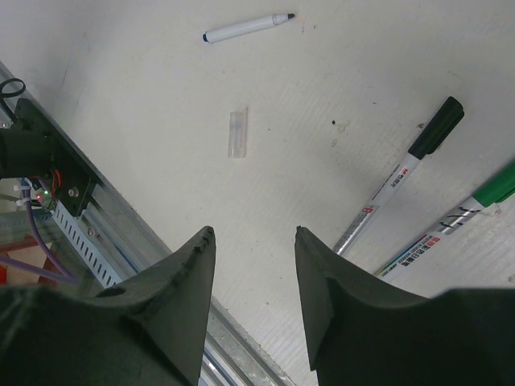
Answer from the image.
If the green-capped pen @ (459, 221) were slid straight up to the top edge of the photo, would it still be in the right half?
Yes.
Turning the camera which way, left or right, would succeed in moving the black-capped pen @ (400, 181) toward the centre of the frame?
Right.
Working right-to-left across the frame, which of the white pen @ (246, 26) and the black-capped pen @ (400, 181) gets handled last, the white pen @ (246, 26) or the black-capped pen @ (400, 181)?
The white pen.
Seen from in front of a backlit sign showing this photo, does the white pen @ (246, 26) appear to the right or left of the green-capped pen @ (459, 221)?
Left.
